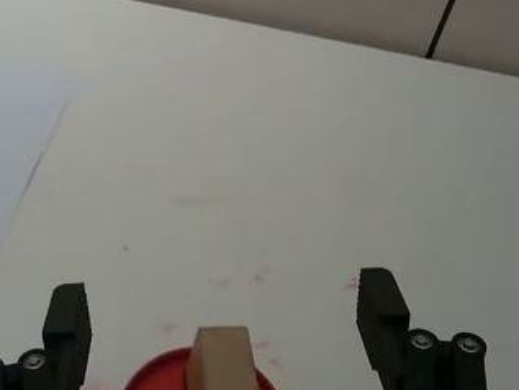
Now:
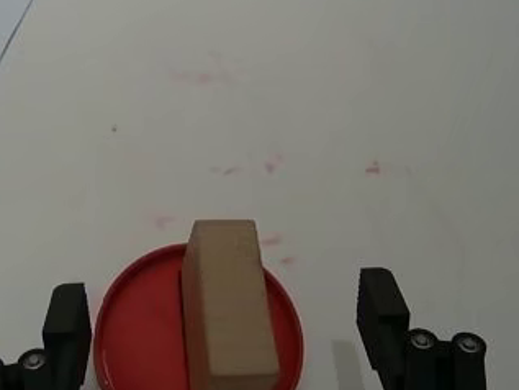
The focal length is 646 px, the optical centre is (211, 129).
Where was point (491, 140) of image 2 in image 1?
[450, 250]
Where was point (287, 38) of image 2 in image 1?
[271, 163]
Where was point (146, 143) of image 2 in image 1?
[153, 258]
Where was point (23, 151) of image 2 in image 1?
[48, 266]
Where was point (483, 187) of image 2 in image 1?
[444, 292]
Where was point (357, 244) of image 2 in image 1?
[336, 345]
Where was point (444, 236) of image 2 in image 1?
hidden
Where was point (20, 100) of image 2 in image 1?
[45, 222]
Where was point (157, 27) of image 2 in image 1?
[161, 155]
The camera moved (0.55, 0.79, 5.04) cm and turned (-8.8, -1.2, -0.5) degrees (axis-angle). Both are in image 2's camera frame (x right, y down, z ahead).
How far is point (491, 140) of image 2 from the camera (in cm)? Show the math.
Match in image 1: (450, 250)
Lens distortion: small
Without the rotation = (450, 250) rotated by (8.8, 1.2, 0.5) degrees = (461, 152)
Parallax in x = 461 - 491 = -30 px
Pixels from centre = 461 - 211 = 250 px
Depth = (focal length * move right - pixels from centre * move ahead) / parallax = (646 * 0.55 - 250 * 5.04) / (-30) = (355.3 - 1260) / (-30) = -904.7 / (-30) = 30.2 cm
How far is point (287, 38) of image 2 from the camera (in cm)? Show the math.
Match in image 1: (271, 163)
Lens distortion: small
Without the rotation = (271, 163) rotated by (8.8, 1.2, 0.5) degrees = (285, 64)
Parallax in y = 64 - 38 = 26 px
Pixels from centre = 64 - 129 = -65 px
Depth = (focal length * move down - pixels from centre * move ahead) / parallax = (646 * 0.79 - (-65) * 5.04) / 26 = (510.34 - (-327.6)) / 26 = 837.94 / 26 = 32.2 cm
